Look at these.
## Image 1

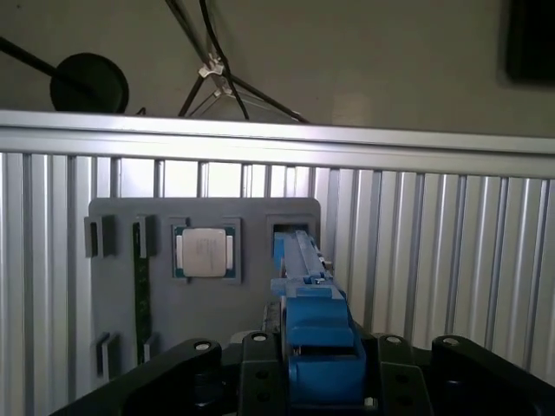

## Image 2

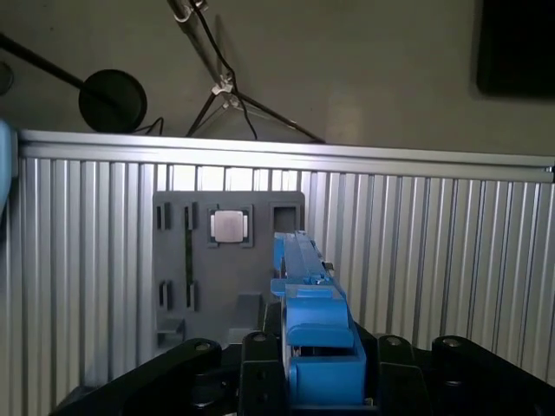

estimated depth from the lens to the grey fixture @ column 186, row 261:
46.6 cm
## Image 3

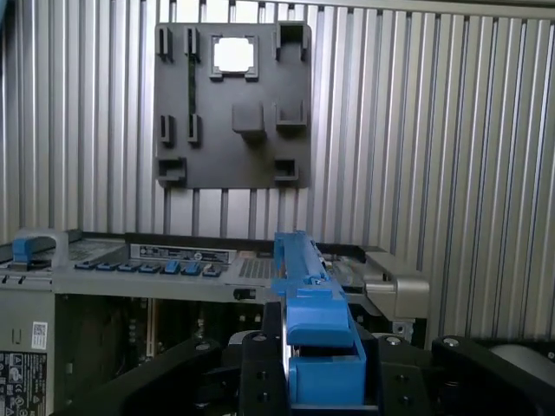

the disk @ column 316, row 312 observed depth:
11.6 cm
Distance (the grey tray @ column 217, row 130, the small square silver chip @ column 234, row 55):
10.1 cm
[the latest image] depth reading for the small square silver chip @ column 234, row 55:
45.3 cm
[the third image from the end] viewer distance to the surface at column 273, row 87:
112.0 cm
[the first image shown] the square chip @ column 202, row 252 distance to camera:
30.2 cm
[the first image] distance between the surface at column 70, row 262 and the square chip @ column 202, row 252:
12.6 cm
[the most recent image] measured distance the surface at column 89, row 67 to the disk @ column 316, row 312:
49.5 cm
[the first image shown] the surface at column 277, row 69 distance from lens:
112.0 cm
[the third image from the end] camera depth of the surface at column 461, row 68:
113.2 cm
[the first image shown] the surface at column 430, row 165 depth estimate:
32.6 cm
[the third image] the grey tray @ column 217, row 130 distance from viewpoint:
46.3 cm
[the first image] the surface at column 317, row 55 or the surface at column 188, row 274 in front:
the surface at column 188, row 274
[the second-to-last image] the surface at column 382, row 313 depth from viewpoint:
49.0 cm
